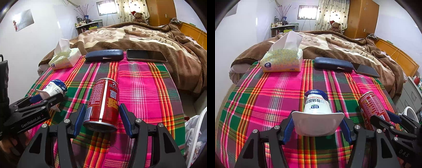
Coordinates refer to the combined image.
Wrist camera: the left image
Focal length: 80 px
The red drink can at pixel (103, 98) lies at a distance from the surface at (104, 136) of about 2.7 inches.
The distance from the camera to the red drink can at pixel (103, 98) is 4.5 inches.
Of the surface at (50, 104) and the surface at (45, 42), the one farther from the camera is the surface at (45, 42).
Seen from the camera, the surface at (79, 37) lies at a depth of 28.6 inches.
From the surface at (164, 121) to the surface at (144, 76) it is 4.9 inches.
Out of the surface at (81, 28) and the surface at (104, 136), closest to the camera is the surface at (104, 136).
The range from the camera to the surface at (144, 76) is 7.4 inches.
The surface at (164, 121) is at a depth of 4.1 inches.
